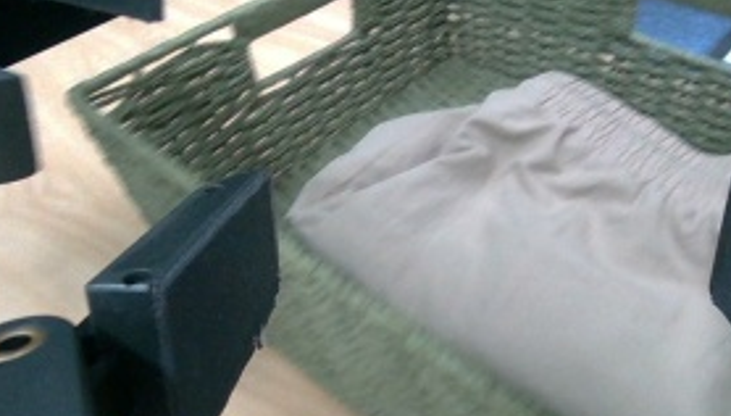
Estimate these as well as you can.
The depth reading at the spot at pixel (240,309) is 0.08 m.
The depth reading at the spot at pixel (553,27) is 0.36 m.
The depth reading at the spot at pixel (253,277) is 0.09 m.
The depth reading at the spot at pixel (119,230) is 0.38 m.
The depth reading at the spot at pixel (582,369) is 0.24 m.
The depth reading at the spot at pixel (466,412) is 0.16 m.
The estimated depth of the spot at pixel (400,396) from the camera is 0.19 m.
